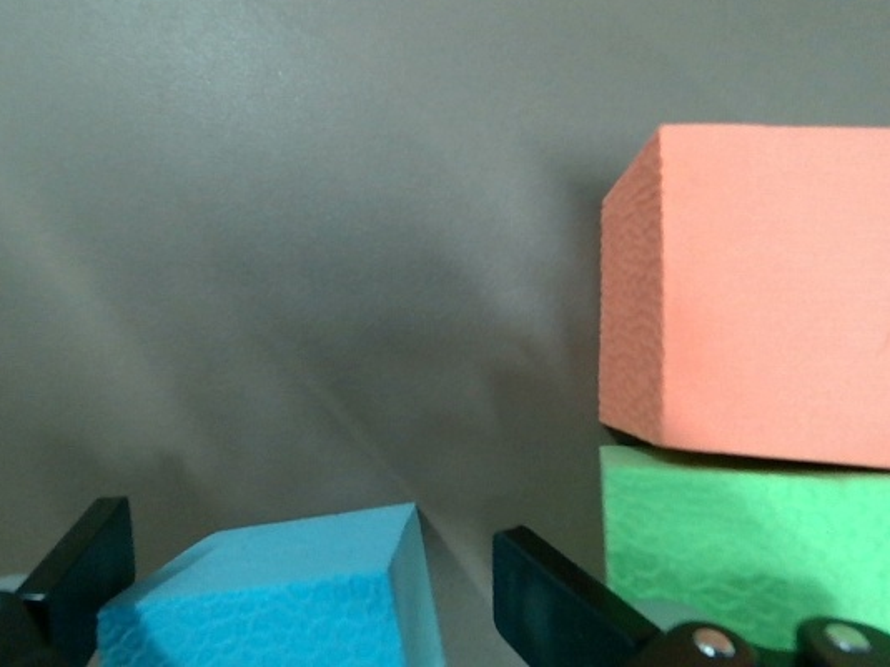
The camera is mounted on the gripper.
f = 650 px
### If this camera image were flipped horizontally twice, which side of the light blue block @ (330, 591) would the orange block @ (747, 235) be on: left or right?
Right

### From the camera's view, can you rule out the orange block @ (747, 235) being to the right of the light blue block @ (330, 591)?
No

### Printing this photo line by line beginning at the top, would the green block @ (766, 546) start printing later than the orange block @ (747, 235)?
Yes

